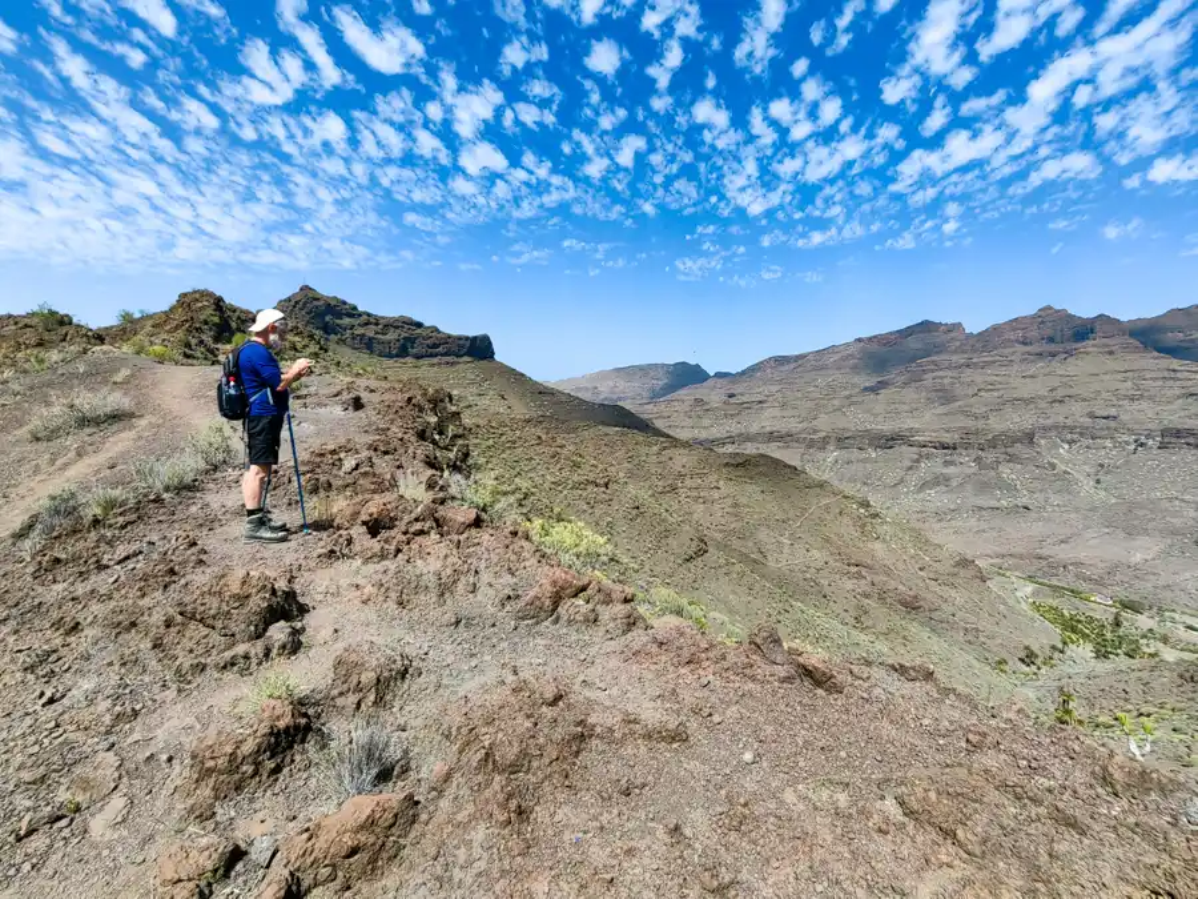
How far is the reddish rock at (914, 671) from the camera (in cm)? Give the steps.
Edge pixels: (889, 666), (934, 670)
Physical size ≈ 37.9 cm
Size in pixels = √((934 − 889)² + (670 − 666)²) = 45 px
Focal length ≈ 540 px
Depth = focal length × physical size ÷ size in pixels = 540 × 37.9 ÷ 45 = 454.8 cm
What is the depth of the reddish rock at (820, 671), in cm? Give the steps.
Edge pixels: (792, 655), (841, 692)
Physical size ≈ 44.1 cm
Size in pixels = √((841 − 792)² + (692 − 655)²) = 61 px
Depth = focal length × physical size ÷ size in pixels = 540 × 44.1 ÷ 61 = 390.4 cm
